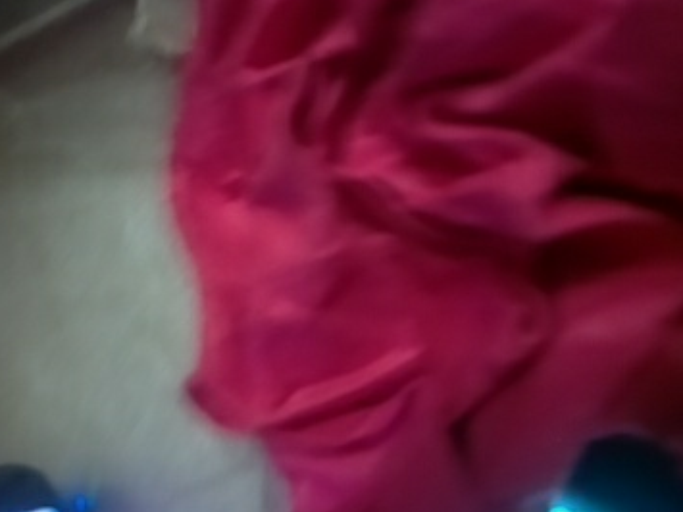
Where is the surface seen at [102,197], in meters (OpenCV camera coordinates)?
(-0.026, -0.007, 0.068)

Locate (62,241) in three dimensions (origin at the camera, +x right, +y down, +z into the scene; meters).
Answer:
(-0.030, -0.002, 0.067)

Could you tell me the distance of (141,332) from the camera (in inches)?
2.55

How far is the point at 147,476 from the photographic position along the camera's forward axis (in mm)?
62

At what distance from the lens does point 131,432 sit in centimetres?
6.3

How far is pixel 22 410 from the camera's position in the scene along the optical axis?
0.06 m

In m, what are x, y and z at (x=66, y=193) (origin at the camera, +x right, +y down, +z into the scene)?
(-0.030, -0.007, 0.068)

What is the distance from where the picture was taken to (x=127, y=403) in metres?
0.06

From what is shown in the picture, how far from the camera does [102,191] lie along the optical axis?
68mm

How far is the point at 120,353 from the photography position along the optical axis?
64mm

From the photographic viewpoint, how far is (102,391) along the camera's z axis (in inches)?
2.50

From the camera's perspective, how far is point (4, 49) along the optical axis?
0.07 meters

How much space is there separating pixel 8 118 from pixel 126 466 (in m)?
0.04
